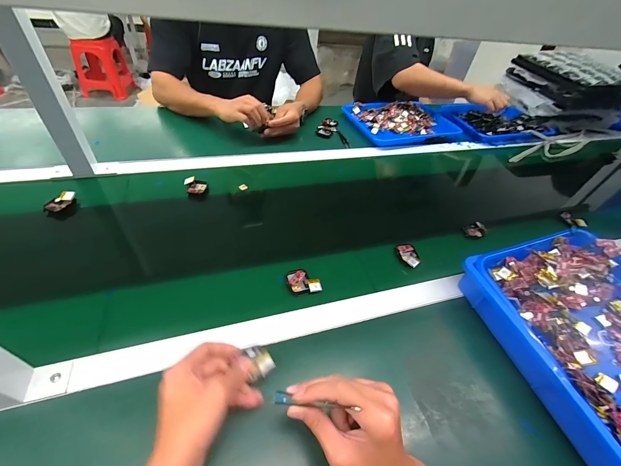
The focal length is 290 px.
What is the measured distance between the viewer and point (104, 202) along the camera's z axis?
0.651 meters

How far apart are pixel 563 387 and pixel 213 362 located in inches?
16.78

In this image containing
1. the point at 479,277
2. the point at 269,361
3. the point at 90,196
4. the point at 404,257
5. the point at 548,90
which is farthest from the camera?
the point at 548,90

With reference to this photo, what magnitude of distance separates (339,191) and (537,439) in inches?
41.19

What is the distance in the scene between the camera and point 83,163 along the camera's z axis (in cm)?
57.4

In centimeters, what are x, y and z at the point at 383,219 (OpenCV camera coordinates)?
(33.0, -6.3, 131.5)

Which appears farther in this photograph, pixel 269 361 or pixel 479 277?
pixel 479 277

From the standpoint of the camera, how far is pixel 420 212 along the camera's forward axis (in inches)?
51.15

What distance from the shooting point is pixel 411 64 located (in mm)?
894

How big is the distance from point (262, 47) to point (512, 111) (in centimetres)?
91.8

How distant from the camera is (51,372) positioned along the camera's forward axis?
345mm

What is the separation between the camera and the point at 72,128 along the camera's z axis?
534mm

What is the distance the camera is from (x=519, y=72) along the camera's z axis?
1.080 m

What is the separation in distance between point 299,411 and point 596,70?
1.398m

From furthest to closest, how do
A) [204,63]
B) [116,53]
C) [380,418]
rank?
[116,53] > [204,63] > [380,418]

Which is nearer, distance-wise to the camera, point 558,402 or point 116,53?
point 558,402

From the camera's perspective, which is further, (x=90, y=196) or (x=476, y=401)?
(x=90, y=196)

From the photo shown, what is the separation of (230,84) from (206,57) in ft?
0.344

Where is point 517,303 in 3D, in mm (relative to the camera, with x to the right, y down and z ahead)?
(306, 104, 428)

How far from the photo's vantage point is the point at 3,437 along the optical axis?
0.363 metres

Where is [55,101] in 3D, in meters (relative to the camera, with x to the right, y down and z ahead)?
(-0.437, -0.225, 0.496)

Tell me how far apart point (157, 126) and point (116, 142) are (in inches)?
5.51

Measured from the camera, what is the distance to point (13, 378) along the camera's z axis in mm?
319
